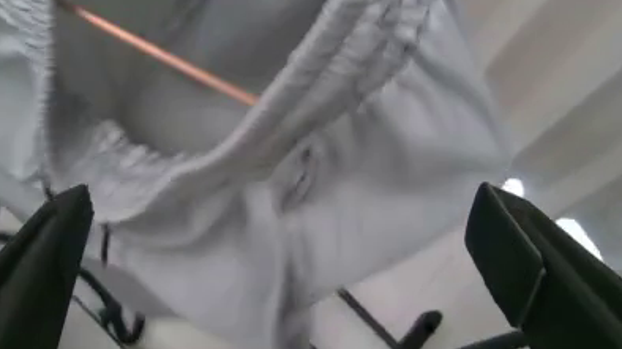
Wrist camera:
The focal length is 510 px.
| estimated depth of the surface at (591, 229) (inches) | 51.0 |
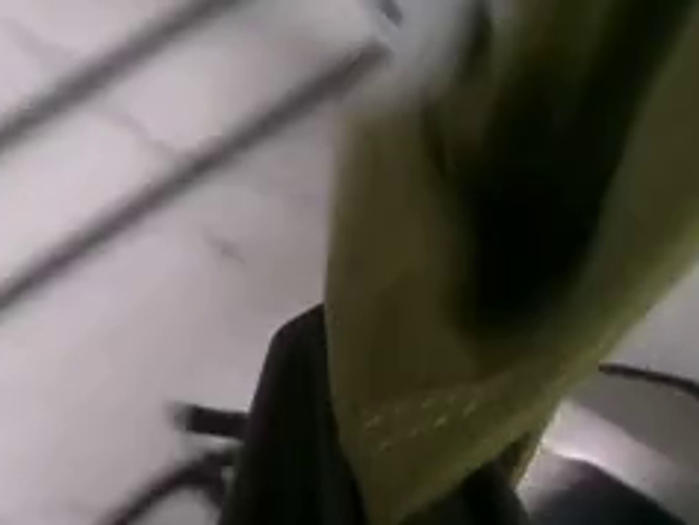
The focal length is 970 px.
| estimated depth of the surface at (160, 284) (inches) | 35.3 |
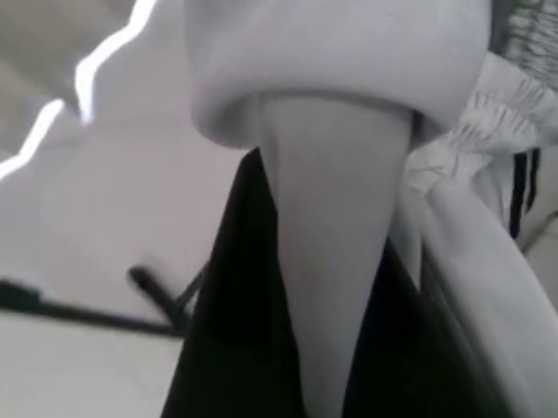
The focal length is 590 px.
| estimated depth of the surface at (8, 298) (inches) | 26.1 |
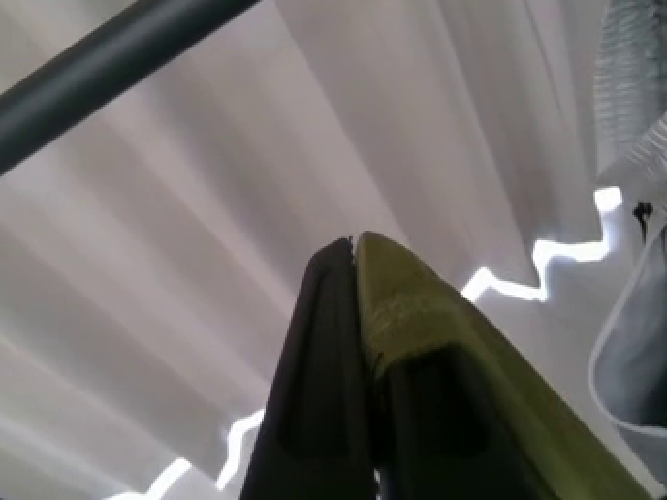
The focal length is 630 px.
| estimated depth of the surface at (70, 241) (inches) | 38.9 |
